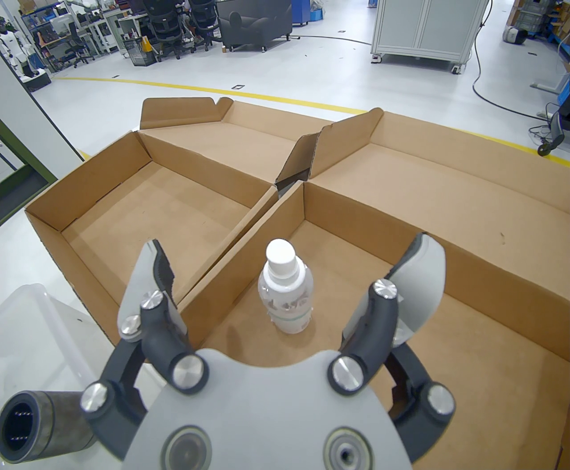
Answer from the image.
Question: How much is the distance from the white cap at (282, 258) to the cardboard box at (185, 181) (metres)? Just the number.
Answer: 0.316

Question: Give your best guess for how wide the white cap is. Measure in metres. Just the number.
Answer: 0.015

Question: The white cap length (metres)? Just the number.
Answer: 0.023

